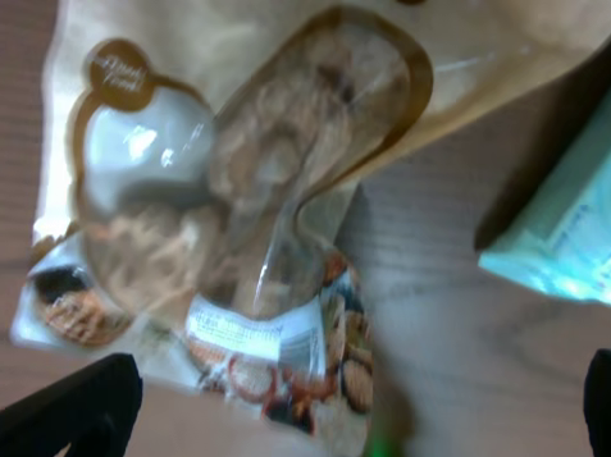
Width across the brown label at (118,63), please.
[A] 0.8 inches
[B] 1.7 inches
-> [A] 0.8 inches
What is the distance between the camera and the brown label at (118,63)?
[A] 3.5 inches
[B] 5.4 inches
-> [B] 5.4 inches
